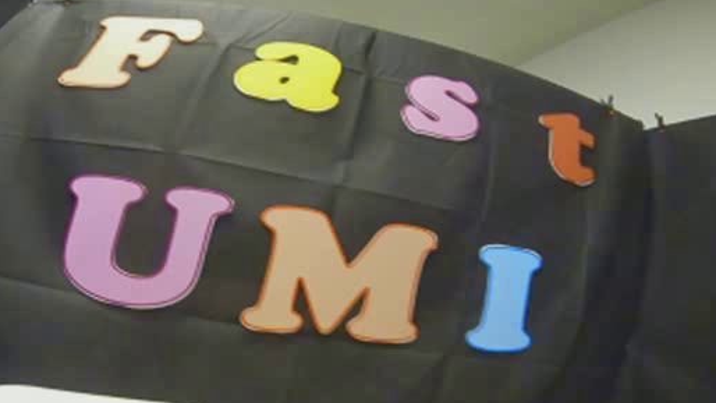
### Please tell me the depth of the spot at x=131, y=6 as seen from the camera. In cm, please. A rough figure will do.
82 cm.

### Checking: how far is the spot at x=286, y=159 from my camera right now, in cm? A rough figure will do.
80 cm.

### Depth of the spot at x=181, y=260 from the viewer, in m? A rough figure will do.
0.72 m.

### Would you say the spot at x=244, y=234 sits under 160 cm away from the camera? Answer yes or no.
Yes.

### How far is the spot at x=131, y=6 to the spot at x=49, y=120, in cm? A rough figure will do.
36 cm.

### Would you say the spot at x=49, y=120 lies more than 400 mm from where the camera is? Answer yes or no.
Yes.

